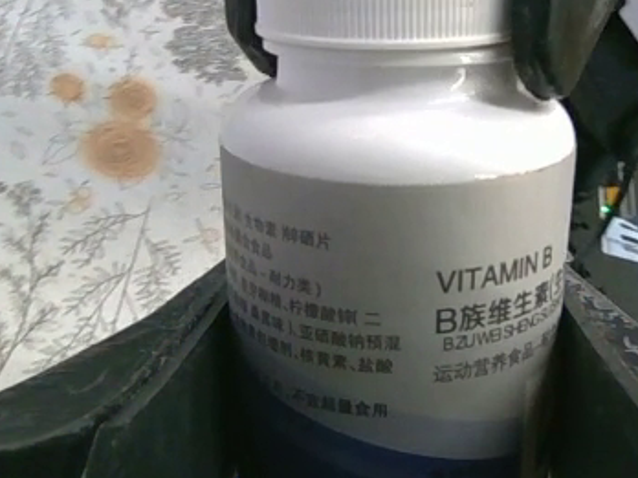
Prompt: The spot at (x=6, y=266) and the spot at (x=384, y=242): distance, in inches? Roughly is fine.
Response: About 15 inches.

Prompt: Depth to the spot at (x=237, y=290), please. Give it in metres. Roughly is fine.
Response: About 0.11 metres.

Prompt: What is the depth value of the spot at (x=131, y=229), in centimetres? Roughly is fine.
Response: About 47 centimetres.

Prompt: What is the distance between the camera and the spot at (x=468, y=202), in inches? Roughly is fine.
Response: About 4 inches.

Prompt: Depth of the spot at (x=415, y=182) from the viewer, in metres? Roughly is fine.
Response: About 0.09 metres.

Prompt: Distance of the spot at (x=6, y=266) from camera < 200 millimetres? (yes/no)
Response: No.

